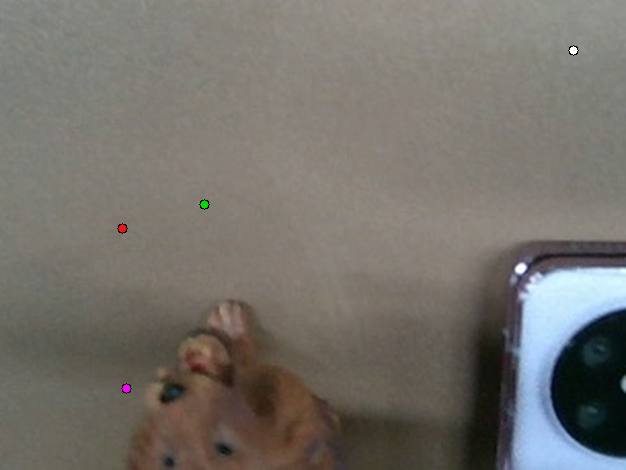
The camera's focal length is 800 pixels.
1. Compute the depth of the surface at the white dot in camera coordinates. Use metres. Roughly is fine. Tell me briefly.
0.15 metres.
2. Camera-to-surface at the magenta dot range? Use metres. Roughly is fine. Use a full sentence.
The camera is 0.18 metres from the surface at the magenta dot.
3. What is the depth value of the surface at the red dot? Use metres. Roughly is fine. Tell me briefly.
Maybe 0.17 metres.
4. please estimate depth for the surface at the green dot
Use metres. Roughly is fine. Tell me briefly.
About 0.16 metres from the camera.
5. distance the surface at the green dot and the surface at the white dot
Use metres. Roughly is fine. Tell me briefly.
That's roughly 0.08 metres.
